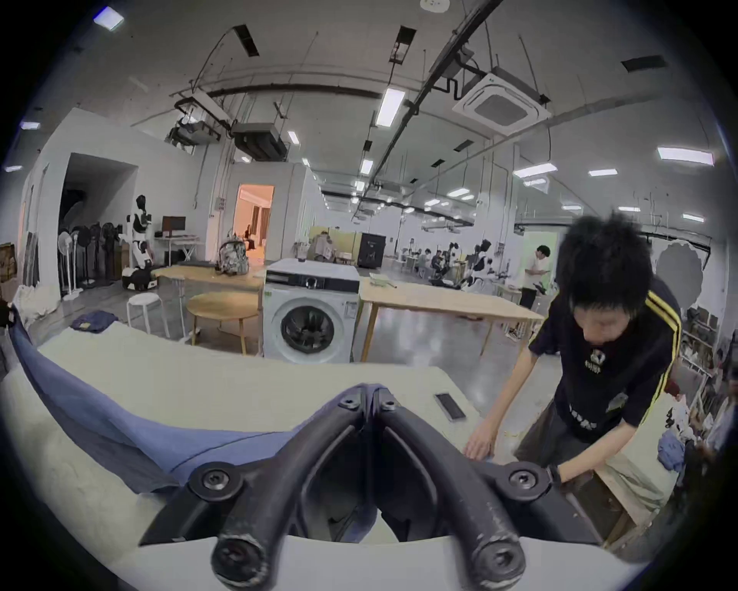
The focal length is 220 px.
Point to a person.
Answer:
(607,359)

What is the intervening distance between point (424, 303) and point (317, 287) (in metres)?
0.72

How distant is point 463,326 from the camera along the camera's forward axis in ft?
11.76

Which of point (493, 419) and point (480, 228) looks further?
point (480, 228)

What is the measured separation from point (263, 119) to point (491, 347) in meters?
8.50

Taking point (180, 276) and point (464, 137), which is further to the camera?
point (464, 137)

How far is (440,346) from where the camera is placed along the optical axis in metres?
2.70

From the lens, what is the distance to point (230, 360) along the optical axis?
29.22 inches

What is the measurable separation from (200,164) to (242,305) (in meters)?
5.63

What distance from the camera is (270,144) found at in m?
4.16

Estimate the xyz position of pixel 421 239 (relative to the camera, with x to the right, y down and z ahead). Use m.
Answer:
(1.981, -2.099, 7.913)

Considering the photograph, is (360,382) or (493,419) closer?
(493,419)

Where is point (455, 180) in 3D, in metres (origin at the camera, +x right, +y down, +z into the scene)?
(3.348, -4.433, 7.267)

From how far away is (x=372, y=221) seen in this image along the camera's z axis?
7.82 metres

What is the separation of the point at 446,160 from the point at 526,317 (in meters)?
8.36

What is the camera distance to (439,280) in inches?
252.63

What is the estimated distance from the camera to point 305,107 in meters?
4.82

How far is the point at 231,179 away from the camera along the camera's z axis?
5.01m
